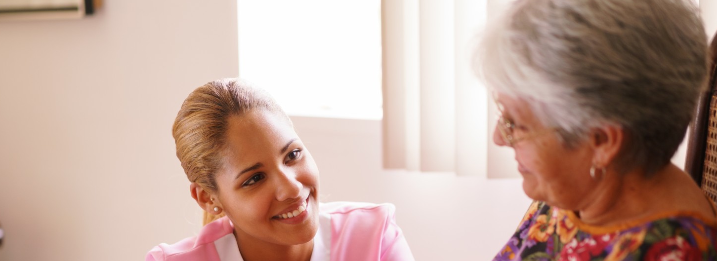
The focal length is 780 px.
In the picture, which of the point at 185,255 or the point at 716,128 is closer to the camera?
the point at 716,128

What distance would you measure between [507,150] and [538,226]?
1.77ft

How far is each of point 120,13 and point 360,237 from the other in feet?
4.59

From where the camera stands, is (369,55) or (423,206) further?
(369,55)

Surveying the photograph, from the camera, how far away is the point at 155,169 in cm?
247

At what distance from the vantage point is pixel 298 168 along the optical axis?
135cm

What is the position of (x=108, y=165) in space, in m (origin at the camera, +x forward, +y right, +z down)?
(2.64, -0.85, 0.12)

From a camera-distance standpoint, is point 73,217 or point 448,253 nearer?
point 448,253

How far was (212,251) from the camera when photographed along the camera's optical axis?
4.60 ft

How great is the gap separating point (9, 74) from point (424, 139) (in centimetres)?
195

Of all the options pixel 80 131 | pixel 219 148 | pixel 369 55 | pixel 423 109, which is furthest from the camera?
pixel 80 131

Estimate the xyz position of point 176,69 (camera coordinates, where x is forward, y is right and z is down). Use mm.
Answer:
(2334, -548, -185)

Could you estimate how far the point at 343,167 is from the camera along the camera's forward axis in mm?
2021

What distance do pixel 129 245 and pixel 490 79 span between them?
2031 millimetres

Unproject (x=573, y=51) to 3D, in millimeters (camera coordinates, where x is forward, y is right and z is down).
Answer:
(784, 214, -79)

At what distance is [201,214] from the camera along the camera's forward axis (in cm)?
236

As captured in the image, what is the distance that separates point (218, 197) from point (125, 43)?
128 centimetres

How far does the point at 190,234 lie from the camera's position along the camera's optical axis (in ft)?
7.87

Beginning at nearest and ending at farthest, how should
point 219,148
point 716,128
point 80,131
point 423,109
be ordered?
point 716,128 → point 219,148 → point 423,109 → point 80,131

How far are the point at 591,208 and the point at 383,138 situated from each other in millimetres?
931

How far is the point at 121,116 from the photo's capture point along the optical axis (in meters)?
2.55

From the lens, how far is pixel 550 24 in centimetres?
80

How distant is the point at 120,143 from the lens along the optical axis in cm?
258
